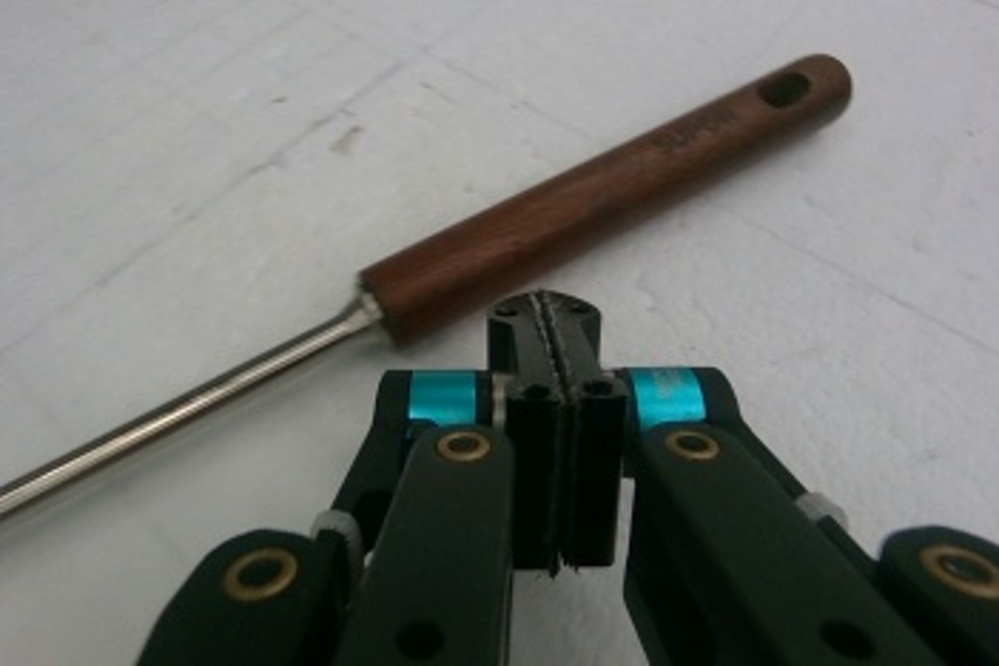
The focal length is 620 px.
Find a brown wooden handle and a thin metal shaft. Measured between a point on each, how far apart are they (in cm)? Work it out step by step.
Brown wooden handle: at (459, 268), depth ≈ 12.1 cm
Thin metal shaft: at (120, 442), depth ≈ 11.2 cm
Offset across the image ≈ 6.9 cm
Depth offset = 12.1 - 11.2 = 0.9 cm
Total distance = √(offset across the image² + depth offset²) = √(6.9² + 0.9²) = 7.0 cm
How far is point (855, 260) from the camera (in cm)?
13.3
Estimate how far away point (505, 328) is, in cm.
9.0
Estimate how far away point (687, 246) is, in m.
0.135
